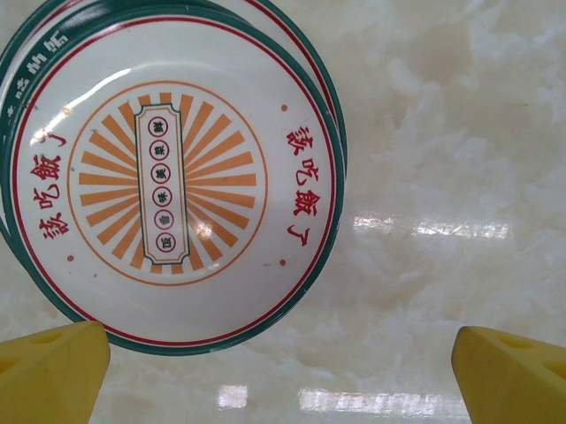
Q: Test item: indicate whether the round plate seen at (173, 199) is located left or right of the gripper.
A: Left.
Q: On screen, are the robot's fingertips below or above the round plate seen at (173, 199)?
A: Below.
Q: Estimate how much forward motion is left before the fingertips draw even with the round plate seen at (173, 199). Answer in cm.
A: 10.4cm.
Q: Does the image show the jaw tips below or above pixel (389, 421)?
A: Above.
